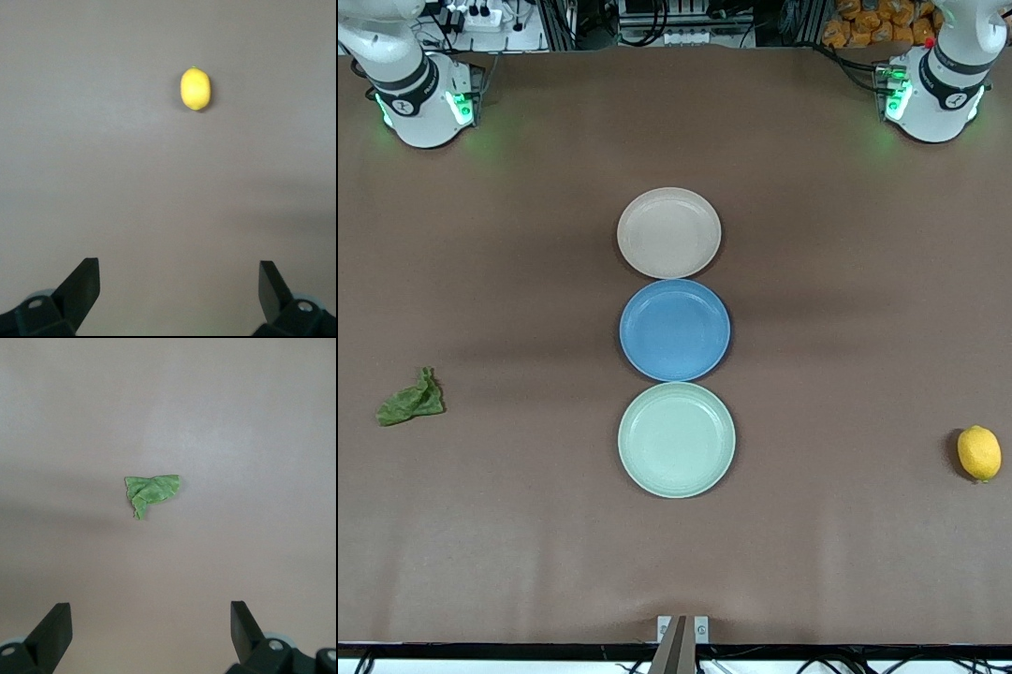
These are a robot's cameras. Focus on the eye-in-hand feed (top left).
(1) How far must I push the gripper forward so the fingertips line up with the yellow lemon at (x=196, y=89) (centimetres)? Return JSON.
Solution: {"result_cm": 40.6}
